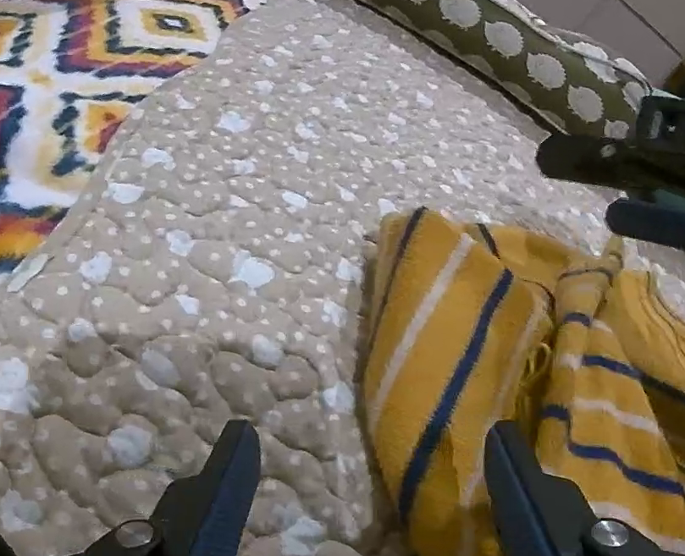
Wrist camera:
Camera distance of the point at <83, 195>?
It's 18 cm away.
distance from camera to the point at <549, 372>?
It's roughly 18 cm from the lens.
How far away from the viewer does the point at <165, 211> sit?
19 cm.
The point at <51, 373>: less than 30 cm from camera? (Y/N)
Y
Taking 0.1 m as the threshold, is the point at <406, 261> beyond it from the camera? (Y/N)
Y
